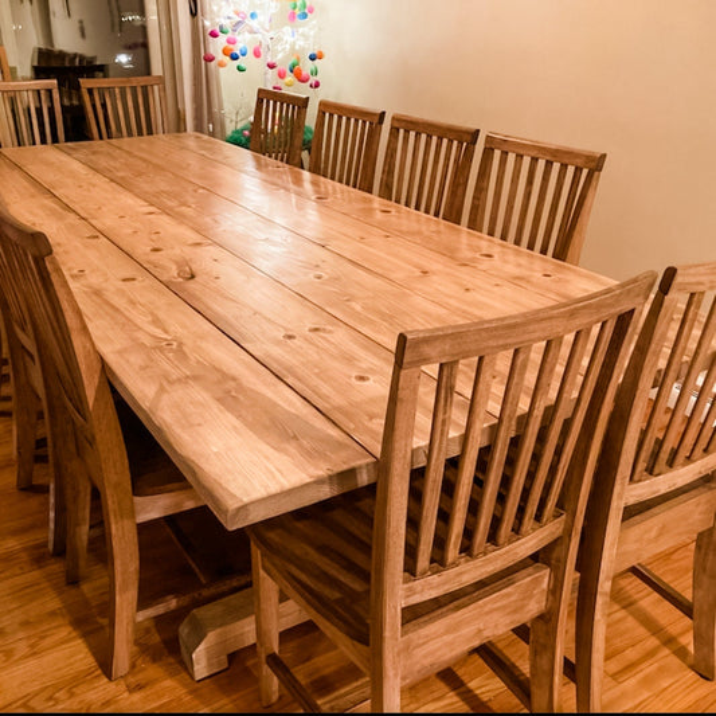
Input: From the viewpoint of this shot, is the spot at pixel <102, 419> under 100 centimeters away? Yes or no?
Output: No.
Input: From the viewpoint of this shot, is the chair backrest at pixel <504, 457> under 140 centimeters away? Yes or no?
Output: No.
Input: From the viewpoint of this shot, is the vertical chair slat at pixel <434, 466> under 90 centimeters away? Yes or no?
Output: No.
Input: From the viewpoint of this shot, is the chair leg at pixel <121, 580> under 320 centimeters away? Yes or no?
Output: Yes.
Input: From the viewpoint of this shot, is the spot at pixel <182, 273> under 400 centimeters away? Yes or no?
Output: Yes.
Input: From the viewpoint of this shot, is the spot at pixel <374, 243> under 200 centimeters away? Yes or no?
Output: No.
